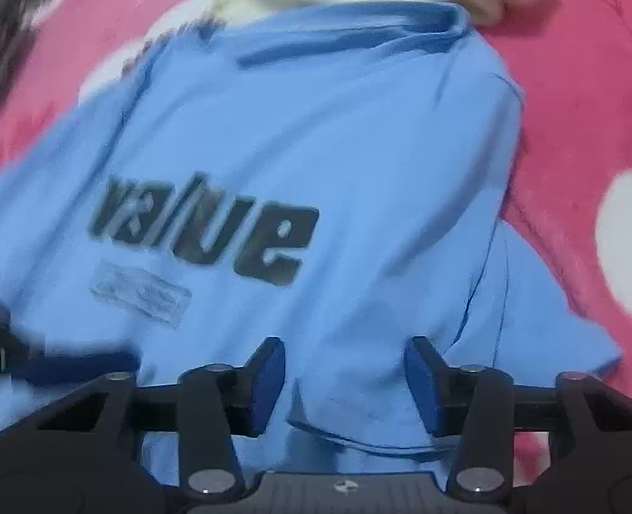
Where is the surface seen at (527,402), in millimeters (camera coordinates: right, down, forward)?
(42, 30, 83)

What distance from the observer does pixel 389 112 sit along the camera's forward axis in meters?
0.25

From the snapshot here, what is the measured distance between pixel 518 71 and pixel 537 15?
8.1 centimetres

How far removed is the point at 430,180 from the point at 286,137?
0.334 ft

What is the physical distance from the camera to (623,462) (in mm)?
54

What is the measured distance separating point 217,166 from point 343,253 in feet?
0.36

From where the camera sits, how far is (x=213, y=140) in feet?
0.94

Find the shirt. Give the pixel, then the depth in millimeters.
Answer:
[319,136], 260 millimeters

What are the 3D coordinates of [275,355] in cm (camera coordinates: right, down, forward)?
(-1.1, 2.6, 12.1)

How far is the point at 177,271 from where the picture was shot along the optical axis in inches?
9.34

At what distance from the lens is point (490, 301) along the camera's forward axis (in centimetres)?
17.5

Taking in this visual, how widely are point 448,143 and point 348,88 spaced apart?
0.09 m

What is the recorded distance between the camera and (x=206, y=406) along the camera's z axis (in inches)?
3.25

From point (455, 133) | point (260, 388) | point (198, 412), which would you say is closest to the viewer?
point (198, 412)

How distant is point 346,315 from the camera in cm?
18.0

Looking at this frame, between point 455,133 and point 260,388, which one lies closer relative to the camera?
point 260,388

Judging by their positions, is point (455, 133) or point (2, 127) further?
point (2, 127)

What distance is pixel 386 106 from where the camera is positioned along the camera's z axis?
25.6cm
